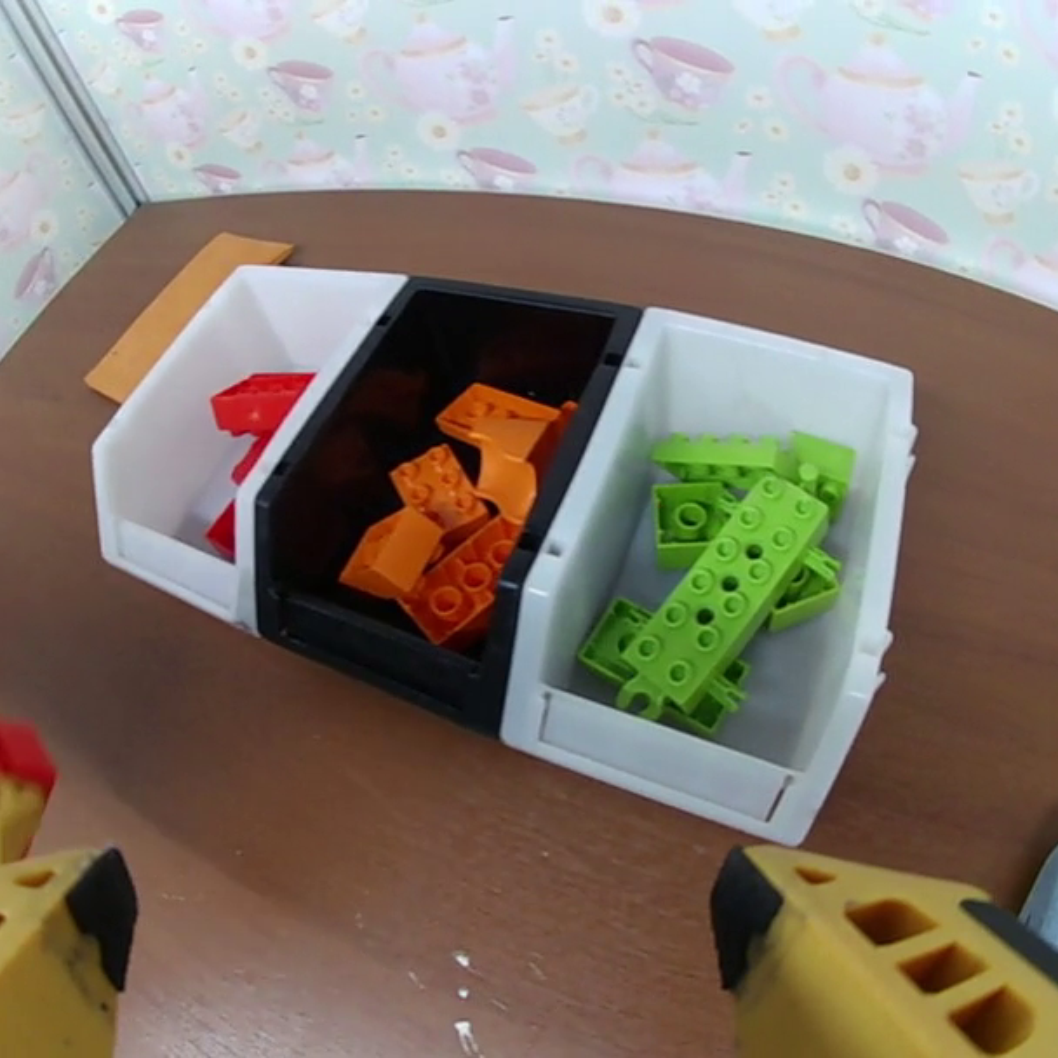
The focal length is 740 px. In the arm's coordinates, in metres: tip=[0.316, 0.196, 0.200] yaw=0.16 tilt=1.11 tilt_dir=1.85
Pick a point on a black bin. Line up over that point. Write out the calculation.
Black bin: at (449, 336)
Where the gripper would land: (565, 950)
Offset right in the picture: about -0.028 m
Offset up in the picture: about 0.275 m
Picture right, in the arm's axes = (cos(yaw), sin(yaw)) = (cos(0.16), sin(0.16)) = (0.987, 0.159)
Picture up, in the arm's axes = (-sin(yaw), cos(yaw)) = (-0.159, 0.987)
Move = offset right * picture right + offset up * picture up = -0.028 * (0.987, 0.159) + 0.275 * (-0.159, 0.987) = (-0.071, 0.267) m
Target = tip + move = (0.316, 0.196) + (-0.071, 0.267) = (0.245, 0.463) m
Length of the move = sqrt((-0.071)^2 + 0.267^2) = 0.276 m
Lined up to begin with (within 0.02 m)? 0.276 >= 0.02, so no
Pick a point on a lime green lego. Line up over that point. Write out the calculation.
Lime green lego: at (738, 578)
Where the gripper would land: (565, 950)
Offset right in the picture: about 0.079 m
Offset up in the picture: about 0.124 m
Picture right, in the arm's axes = (cos(yaw), sin(yaw)) = (cos(0.16), sin(0.16)) = (0.987, 0.159)
Picture up, in the arm's axes = (-sin(yaw), cos(yaw)) = (-0.159, 0.987)
Move = offset right * picture right + offset up * picture up = 0.079 * (0.987, 0.159) + 0.124 * (-0.159, 0.987) = (0.058, 0.135) m
Target = tip + move = (0.316, 0.196) + (0.058, 0.135) = (0.374, 0.331) m
Length of the move = sqrt(0.058^2 + 0.135^2) = 0.147 m
Lined up to begin with (within 0.02 m)? 0.147 >= 0.02, so no
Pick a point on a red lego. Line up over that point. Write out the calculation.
Red lego: at (256, 402)
Where the gripper would land: (565, 950)
Offset right in the picture: about -0.128 m
Offset up in the picture: about 0.253 m
Picture right, in the arm's axes = (cos(yaw), sin(yaw)) = (cos(0.16), sin(0.16)) = (0.987, 0.159)
Picture up, in the arm's axes = (-sin(yaw), cos(yaw)) = (-0.159, 0.987)
Move = offset right * picture right + offset up * picture up = -0.128 * (0.987, 0.159) + 0.253 * (-0.159, 0.987) = (-0.167, 0.229) m
Target = tip + move = (0.316, 0.196) + (-0.167, 0.229) = (0.149, 0.425) m
Length of the move = sqrt((-0.167)^2 + 0.229^2) = 0.283 m
Lined up to begin with (within 0.02 m)? 0.283 >= 0.02, so no
